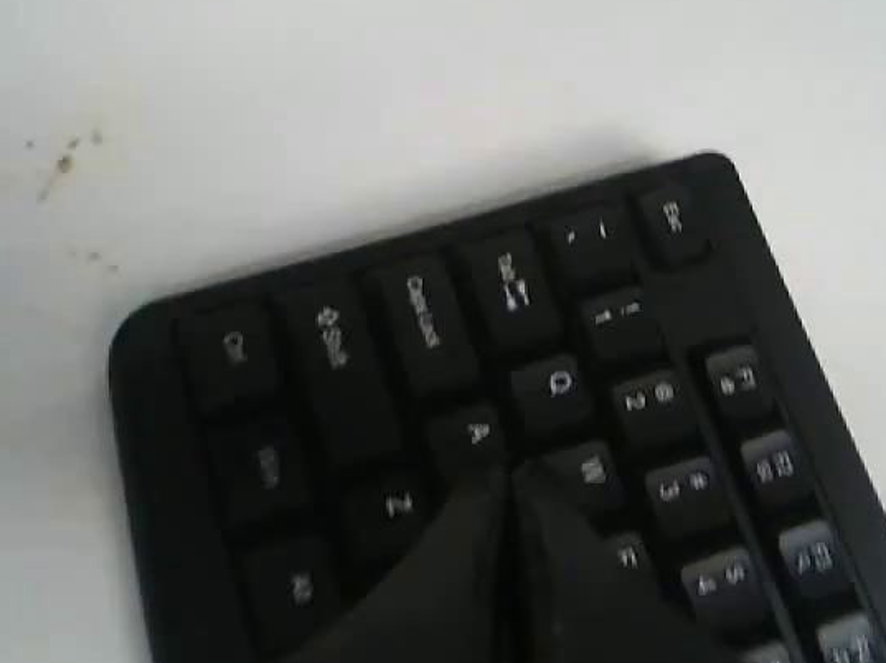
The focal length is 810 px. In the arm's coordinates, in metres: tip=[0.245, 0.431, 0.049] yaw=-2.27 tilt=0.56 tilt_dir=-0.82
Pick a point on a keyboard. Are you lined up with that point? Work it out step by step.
Keyboard: pixel (603, 330)
Where the gripper would land: (478, 546)
Error right in the image ~ 0.022 m
Error up in the image ~ 0.044 m
Image right, in the arm's axes = (cos(yaw), sin(yaw)) = (cos(-2.27), sin(-2.27)) = (-0.644, -0.765)
Image up, in the arm's axes = (-sin(yaw), cos(yaw)) = (0.765, -0.644)
Move = error right * image right + error up * image up = 0.022 * (-0.644, -0.765) + 0.044 * (0.765, -0.644) = (0.019, -0.045) m
Goal = tip + move = (0.245, 0.431) + (0.019, -0.045) = (0.264, 0.386) m
Distance to move = sqrt(0.019**2 + (-0.045)**2) = 0.049 m
Lined up (within 0.02 m)? 0.049 >= 0.02, so no
